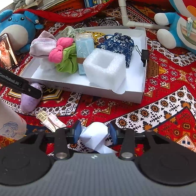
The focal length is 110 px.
Depth-wise, which is further back, the blue plush seen at (16, 28) or the crumpled white tissue seen at (94, 136)?
the blue plush

Could you check if the folded packet seen at (49, 120) is closer to the camera than 500 millimetres?
yep

Which is at a greater distance from the camera, the foam block seen at (105, 68) or the phone seen at (6, 51)?
the phone

What's the camera depth reading for the spot at pixel (122, 100)? Write numbers in words.
one hundred eighty-seven millimetres

distance camera the binder clip seen at (144, 55)
Write numbers in words.
one hundred eighty-nine millimetres

Determine the distance from the crumpled white tissue seen at (94, 136) to the phone seen at (6, 51). Write numbers in words.
four hundred sixty-seven millimetres

what is distance of the blue pouch seen at (118, 43) to the camera
Write numbers in words.
two hundred fourteen millimetres

depth of the spot at pixel (174, 62)
Write numbers in words.
two hundred eight millimetres

